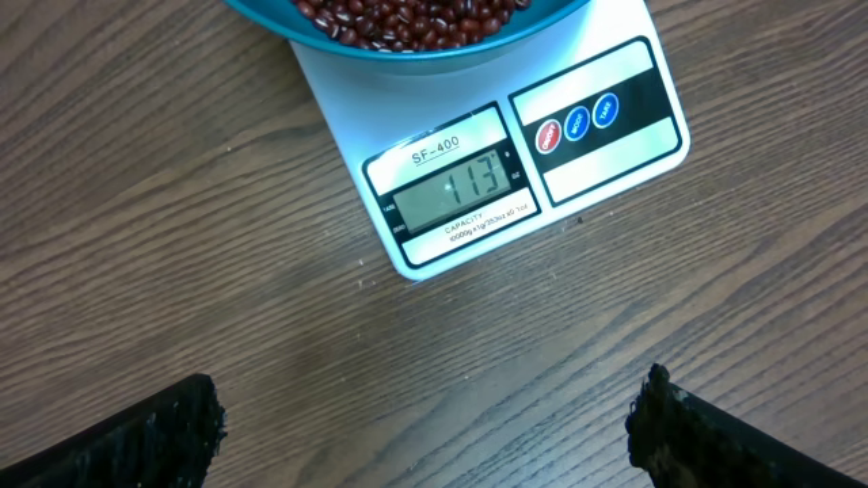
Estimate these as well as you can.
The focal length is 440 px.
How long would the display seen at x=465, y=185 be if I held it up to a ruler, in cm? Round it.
~5 cm
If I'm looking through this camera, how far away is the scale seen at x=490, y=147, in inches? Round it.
~8 in
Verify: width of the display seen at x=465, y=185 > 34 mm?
No
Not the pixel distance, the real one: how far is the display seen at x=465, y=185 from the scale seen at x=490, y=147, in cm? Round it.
~2 cm
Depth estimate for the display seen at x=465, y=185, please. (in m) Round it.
~0.21 m
